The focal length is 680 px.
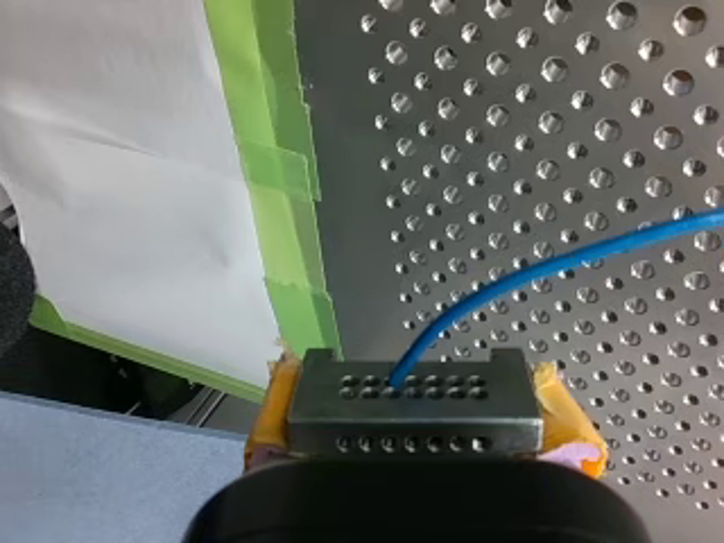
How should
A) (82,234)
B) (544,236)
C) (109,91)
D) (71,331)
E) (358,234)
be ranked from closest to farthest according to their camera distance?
(544,236) → (358,234) → (109,91) → (82,234) → (71,331)

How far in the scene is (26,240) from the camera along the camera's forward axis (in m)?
0.551

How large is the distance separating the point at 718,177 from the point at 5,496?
632mm

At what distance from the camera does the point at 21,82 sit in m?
0.411

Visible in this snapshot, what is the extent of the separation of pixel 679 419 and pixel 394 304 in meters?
0.149

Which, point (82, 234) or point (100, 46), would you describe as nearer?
point (100, 46)

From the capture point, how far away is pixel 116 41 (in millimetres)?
335

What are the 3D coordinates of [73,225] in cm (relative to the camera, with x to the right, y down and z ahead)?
(-19.8, -3.2, 48.5)

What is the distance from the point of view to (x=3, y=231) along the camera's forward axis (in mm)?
548

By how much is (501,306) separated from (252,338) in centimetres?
19.1

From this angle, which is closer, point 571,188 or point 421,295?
point 571,188

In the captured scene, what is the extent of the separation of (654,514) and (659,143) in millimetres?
235

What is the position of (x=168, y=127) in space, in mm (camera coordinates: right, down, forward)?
(-98, -73, 356)

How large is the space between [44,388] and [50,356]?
3.8cm

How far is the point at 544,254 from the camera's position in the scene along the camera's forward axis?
0.288 meters

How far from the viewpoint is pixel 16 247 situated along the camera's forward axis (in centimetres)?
55.1

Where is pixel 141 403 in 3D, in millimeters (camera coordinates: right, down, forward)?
(-320, 193, 1010)

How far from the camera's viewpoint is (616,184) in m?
0.250

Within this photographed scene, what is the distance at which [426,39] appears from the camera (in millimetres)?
249

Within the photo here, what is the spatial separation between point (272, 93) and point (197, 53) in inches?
1.55

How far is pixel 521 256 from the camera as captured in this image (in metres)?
0.295

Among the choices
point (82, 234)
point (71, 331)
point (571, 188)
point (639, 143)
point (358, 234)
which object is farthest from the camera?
point (71, 331)

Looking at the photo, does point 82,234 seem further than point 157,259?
Yes
